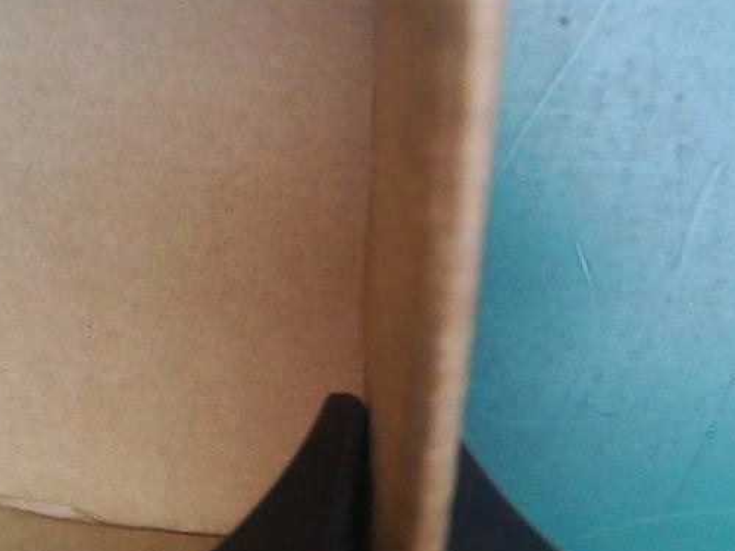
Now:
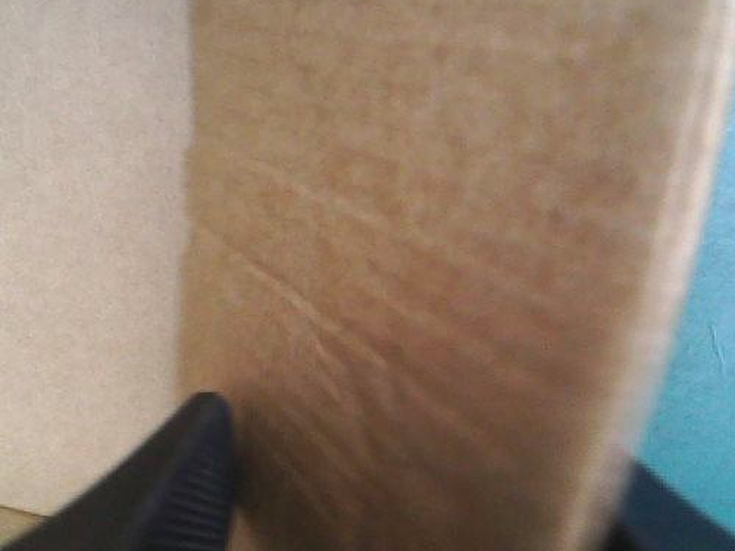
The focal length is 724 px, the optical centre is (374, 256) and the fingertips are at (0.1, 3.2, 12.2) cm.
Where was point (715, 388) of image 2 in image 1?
[584, 303]
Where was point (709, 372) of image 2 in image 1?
[577, 289]
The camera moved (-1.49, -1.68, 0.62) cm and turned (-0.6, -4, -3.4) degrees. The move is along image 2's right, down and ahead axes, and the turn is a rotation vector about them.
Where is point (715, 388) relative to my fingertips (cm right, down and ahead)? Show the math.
In image 1: (584, 303)
Lens distortion: small
Corrected for the turn = (584, 303) rotated by (0.6, 4, 3.4) degrees = (637, 311)
Shift in x = 637 - 715 = -78 px
Pixels from centre = 637 - 374 = 263 px
Depth = (focal length * move right - pixels from centre * move ahead) / shift = (724 * (-1.49) - 263 * 0.62) / (-78) = (-1078.76 - 163.06) / (-78) = -1241.82 / (-78) = 15.9 cm
Right of the camera = (x - centre x) * depth / focal length = (715 - 374) * 15.9 / 724 = 7.5 cm
Down from the camera = (y - centre y) * depth / focal length = (388 - 256) * 15.9 / 724 = 2.9 cm
Offset = (right, down, depth) - fingertips = (7.5, 2.9, 15.9) - (0.1, 3.2, 12.2) = (7.4, -0.3, 3.7) cm
Would the fingertips close on that exact spot? no
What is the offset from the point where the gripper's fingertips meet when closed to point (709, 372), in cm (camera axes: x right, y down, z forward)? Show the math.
In image 1: (577, 289)
Lens distortion: small
Corrected for the turn = (577, 289) rotated by (0.6, 4, 3.4) degrees = (630, 296)
Shift in x = 630 - 709 = -79 px
Pixels from centre = 630 - 374 = 256 px
Depth = (focal length * move right - pixels from centre * move ahead) / shift = (724 * (-1.49) - 256 * 0.62) / (-79) = (-1078.76 - 158.72) / (-79) = -1237.48 / (-79) = 15.7 cm
Right of the camera = (x - centre x) * depth / focal length = (709 - 374) * 15.7 / 724 = 7.3 cm
Down from the camera = (y - centre y) * depth / focal length = (372 - 256) * 15.7 / 724 = 2.5 cm
Offset = (right, down, depth) - fingertips = (7.3, 2.5, 15.7) - (0.1, 3.2, 12.2) = (7.2, -0.7, 3.5) cm
Would the fingertips close on that exact spot? no
